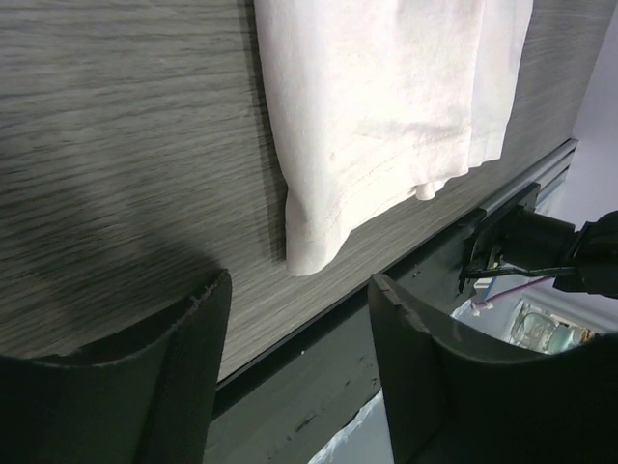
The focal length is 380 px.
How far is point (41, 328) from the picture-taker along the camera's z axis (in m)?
0.106

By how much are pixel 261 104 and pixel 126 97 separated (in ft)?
0.155

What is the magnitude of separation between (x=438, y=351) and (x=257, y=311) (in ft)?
0.367

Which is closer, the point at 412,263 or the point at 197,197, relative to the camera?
the point at 197,197

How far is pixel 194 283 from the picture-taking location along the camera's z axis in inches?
5.56

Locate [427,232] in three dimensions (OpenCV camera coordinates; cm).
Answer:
(8.9, -0.1, 28.8)

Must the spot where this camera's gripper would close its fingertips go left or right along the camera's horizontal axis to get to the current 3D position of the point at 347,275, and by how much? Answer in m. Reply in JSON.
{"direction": "right", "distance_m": 0.025}

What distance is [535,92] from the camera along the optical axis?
361mm

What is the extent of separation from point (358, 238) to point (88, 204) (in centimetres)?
14.3

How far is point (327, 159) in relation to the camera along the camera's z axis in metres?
0.159

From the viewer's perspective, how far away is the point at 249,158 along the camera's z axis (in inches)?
5.48

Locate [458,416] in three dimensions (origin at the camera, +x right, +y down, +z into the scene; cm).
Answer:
(2.5, 3.1, 6.5)

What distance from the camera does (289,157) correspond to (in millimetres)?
148

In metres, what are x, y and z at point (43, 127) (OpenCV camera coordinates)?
(-0.064, -0.026, 0.090)

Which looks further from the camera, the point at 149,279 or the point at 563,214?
the point at 563,214

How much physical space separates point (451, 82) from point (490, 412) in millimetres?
196

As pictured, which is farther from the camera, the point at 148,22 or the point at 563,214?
the point at 563,214

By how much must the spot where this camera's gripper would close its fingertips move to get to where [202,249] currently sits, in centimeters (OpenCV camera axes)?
(-3.6, -1.3, -1.1)

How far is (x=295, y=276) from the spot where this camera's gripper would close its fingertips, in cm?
3.7

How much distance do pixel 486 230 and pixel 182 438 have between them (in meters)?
0.346

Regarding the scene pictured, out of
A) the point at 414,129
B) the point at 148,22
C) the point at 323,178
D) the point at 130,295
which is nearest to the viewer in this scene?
the point at 148,22

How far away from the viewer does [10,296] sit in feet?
0.320

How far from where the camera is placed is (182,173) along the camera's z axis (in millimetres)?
122

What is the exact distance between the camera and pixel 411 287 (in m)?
0.296

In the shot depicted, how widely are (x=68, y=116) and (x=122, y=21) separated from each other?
2.7cm

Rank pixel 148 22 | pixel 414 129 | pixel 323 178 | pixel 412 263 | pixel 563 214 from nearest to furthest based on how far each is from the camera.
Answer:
1. pixel 148 22
2. pixel 323 178
3. pixel 414 129
4. pixel 412 263
5. pixel 563 214

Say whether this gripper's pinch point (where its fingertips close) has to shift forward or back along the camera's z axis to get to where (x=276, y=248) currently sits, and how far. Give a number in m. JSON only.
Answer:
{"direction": "forward", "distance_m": 0.019}
